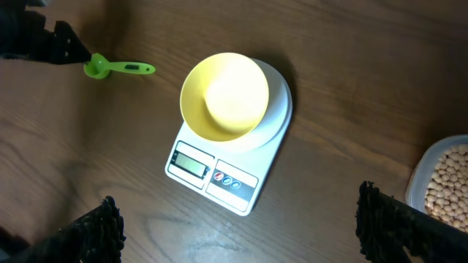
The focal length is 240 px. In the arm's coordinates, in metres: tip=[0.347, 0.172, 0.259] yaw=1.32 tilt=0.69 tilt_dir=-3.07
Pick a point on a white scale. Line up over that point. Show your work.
White scale: at (221, 169)
Going straight down, the gripper lands at: (278, 193)
Error right in the picture ~ -0.079 m
Error up in the picture ~ 0.033 m
Picture right, in the arm's axes = (cos(yaw), sin(yaw)) = (cos(1.32), sin(1.32)) = (0.248, 0.969)
Picture up, in the arm's axes = (-sin(yaw), cos(yaw)) = (-0.969, 0.248)
Move = error right * picture right + error up * picture up = -0.079 * (0.248, 0.969) + 0.033 * (-0.969, 0.248) = (-0.052, -0.068) m
Goal = tip + move = (0.347, 0.172) + (-0.052, -0.068) = (0.295, 0.104) m
Length of the move = sqrt((-0.052)**2 + (-0.068)**2) = 0.086 m
Lined up to begin with (within 0.02 m)? 0.086 >= 0.02, so no
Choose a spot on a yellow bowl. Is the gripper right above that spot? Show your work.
Yellow bowl: at (224, 88)
Going straight down, the gripper lands at: (278, 193)
Error right in the picture ~ -0.068 m
Error up in the picture ~ 0.150 m
Picture right, in the arm's axes = (cos(yaw), sin(yaw)) = (cos(1.32), sin(1.32)) = (0.248, 0.969)
Picture up, in the arm's axes = (-sin(yaw), cos(yaw)) = (-0.969, 0.248)
Move = error right * picture right + error up * picture up = -0.068 * (0.248, 0.969) + 0.150 * (-0.969, 0.248) = (-0.162, -0.029) m
Goal = tip + move = (0.347, 0.172) + (-0.162, -0.029) = (0.185, 0.143) m
Length of the move = sqrt((-0.162)**2 + (-0.029)**2) = 0.165 m
Lined up (within 0.02 m)? 0.165 >= 0.02, so no
